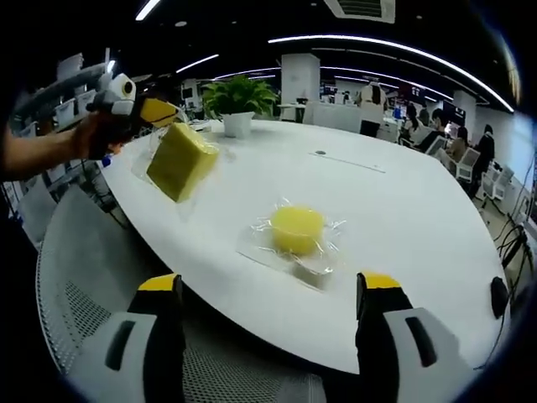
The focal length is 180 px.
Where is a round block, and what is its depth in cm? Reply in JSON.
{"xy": [295, 228], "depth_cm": 24.3}
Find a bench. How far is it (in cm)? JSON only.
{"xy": [403, 218], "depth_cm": 30.3}
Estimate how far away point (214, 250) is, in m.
0.260
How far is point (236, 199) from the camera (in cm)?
37.7
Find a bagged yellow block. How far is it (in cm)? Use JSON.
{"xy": [180, 159], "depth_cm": 18.4}
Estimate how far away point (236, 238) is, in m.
0.281
